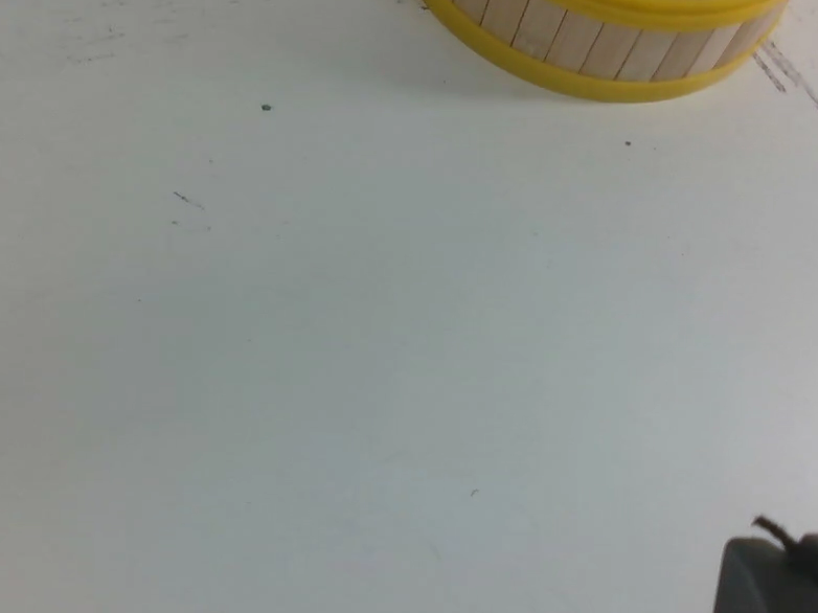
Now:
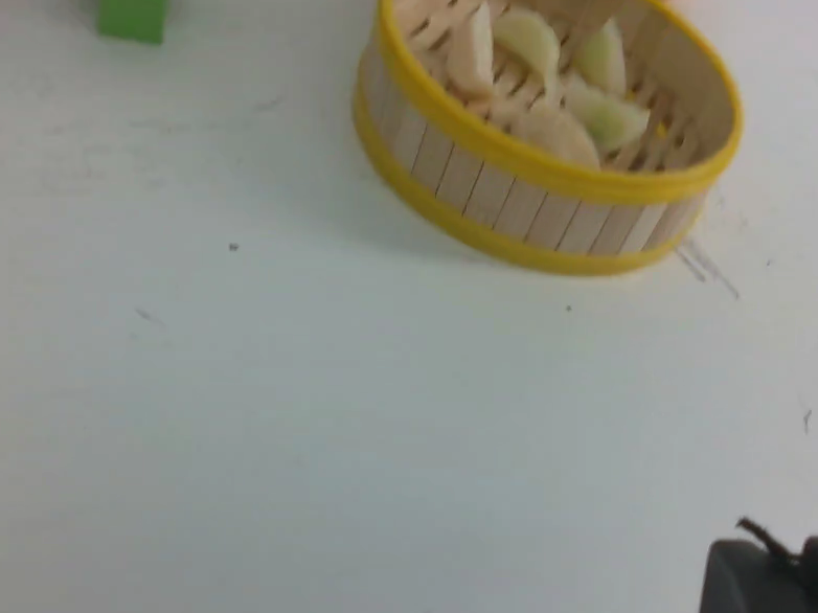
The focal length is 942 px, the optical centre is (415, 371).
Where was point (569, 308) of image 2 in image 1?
[628, 144]
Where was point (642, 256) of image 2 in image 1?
[714, 73]
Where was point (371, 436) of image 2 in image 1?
[417, 318]
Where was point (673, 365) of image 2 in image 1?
[738, 203]
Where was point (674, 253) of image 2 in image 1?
[752, 59]
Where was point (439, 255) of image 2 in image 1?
[487, 94]
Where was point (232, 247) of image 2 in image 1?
[266, 110]
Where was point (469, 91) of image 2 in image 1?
out of view
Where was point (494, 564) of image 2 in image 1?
[538, 444]
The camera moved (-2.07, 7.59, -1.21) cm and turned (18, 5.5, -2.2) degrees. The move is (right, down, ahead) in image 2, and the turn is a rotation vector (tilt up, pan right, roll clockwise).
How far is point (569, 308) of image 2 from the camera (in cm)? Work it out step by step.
Same point in image 1: (628, 144)
Lens distortion: small
Without the rotation = (628, 144) rotated by (-18, -5.5, 2.2) degrees = (533, 452)
Shift in y = 452 - 308 = 144 px
Pixels from centre = 452 - 371 = 81 px
Depth = (focal length * move down - pixels from centre * move ahead) / shift = (942 * 7.59 - 81 * (-1.21)) / 144 = (7149.78 - (-98.01)) / 144 = 7247.79 / 144 = 50.3 cm
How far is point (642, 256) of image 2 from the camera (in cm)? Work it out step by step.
Same point in image 1: (714, 73)
Lens distortion: small
Without the rotation = (714, 73) rotated by (-18, -5.5, 2.2) degrees = (611, 391)
Shift in y = 391 - 256 = 135 px
Pixels from centre = 391 - 371 = 20 px
Depth = (focal length * move down - pixels from centre * move ahead) / shift = (942 * 7.59 - 20 * (-1.21)) / 135 = (7149.78 - (-24.2)) / 135 = 7173.98 / 135 = 53.1 cm
